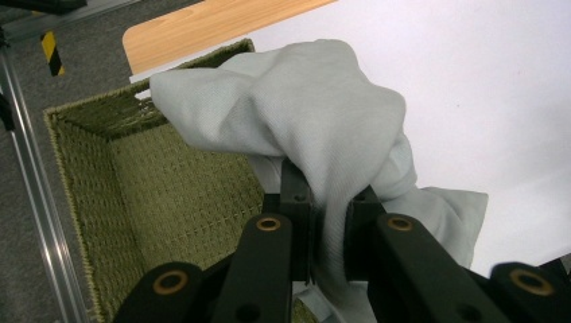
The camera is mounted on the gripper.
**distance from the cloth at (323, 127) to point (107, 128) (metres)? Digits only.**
0.423

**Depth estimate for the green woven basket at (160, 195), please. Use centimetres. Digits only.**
43.2

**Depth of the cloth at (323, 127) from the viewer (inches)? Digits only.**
3.7

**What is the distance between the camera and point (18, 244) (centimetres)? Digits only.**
108.5

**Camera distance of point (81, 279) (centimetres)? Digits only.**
105.7

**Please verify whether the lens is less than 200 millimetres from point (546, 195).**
Nope.

